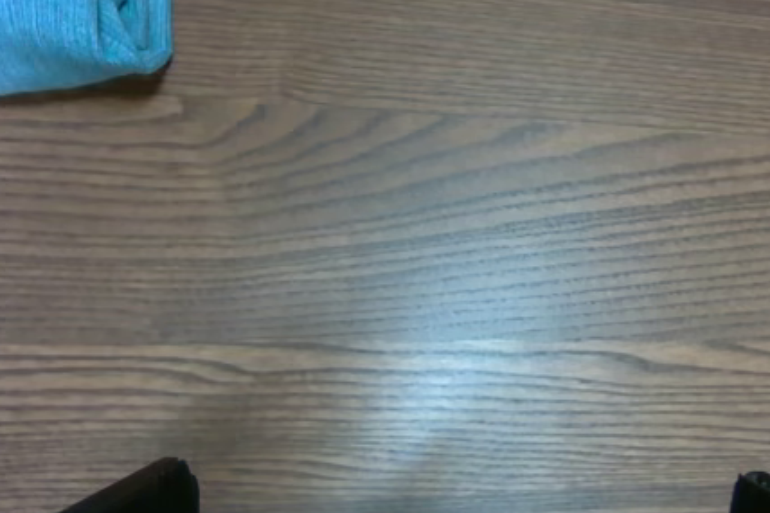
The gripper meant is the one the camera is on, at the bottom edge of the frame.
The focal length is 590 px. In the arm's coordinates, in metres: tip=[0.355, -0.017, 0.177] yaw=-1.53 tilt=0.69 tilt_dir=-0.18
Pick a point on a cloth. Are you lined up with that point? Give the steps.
Cloth: at (8, 26)
Going straight down, the gripper lands at: (395, 440)
Error right in the image ≈ -0.162 m
Error up in the image ≈ 0.163 m
Image right, in the arm's axes = (cos(yaw), sin(yaw)) = (cos(-1.53), sin(-1.53)) = (0.041, -0.999)
Image up, in the arm's axes = (-sin(yaw), cos(yaw)) = (0.999, 0.041)
Move = error right * image right + error up * image up = -0.162 * (0.041, -0.999) + 0.163 * (0.999, 0.041) = (0.156, 0.169) m
Goal = tip + move = (0.355, -0.017) + (0.156, 0.169) = (0.511, 0.152) m
Length of the move = sqrt(0.156^2 + 0.169^2) = 0.230 m
Lined up (within 0.02 m)? 0.230 >= 0.02, so no
